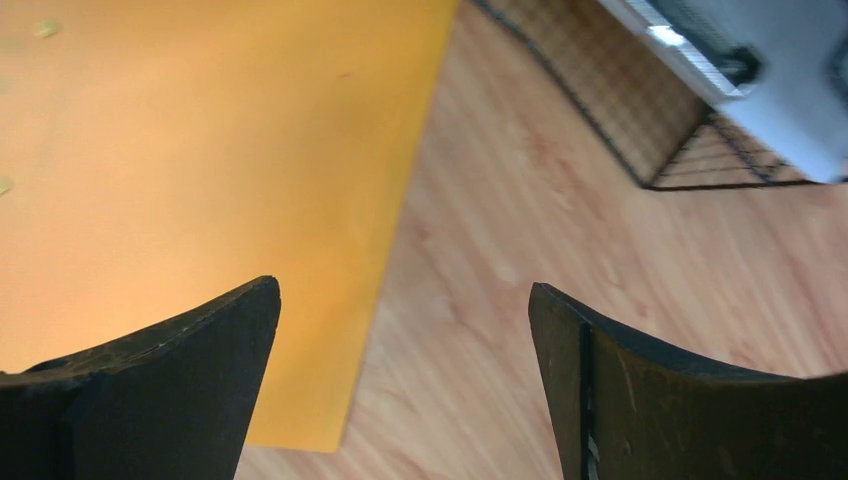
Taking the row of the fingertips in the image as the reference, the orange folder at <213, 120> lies above it.
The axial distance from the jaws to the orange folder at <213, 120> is 13 cm.
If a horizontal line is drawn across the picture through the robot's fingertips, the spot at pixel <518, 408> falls below it.
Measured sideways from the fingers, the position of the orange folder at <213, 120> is 12 cm to the left.
